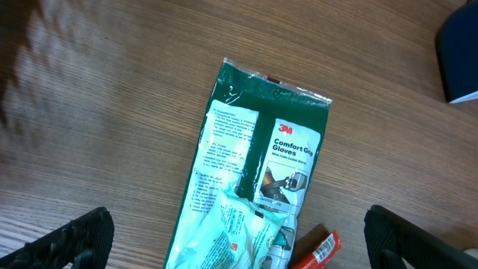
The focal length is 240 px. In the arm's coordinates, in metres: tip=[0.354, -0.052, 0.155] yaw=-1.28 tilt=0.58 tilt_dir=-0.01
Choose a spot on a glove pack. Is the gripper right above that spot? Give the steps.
Glove pack: pixel (261, 149)
Going straight down, the gripper lands at: (209, 183)
Offset right in the picture: about 0.053 m
Offset up in the picture: about 0.033 m
Picture right, in the arm's axes = (cos(yaw), sin(yaw)) = (cos(-1.28), sin(-1.28)) = (0.287, -0.958)
Picture up, in the arm's axes = (-sin(yaw), cos(yaw)) = (0.958, 0.287)
Move = offset right * picture right + offset up * picture up = 0.053 * (0.287, -0.958) + 0.033 * (0.958, 0.287) = (0.047, -0.041) m
Target = tip + move = (0.354, -0.052) + (0.047, -0.041) = (0.401, -0.093) m
Distance to move = sqrt(0.047^2 + (-0.041)^2) = 0.062 m
Lined up (within 0.02 m)? 0.062 >= 0.02, so no
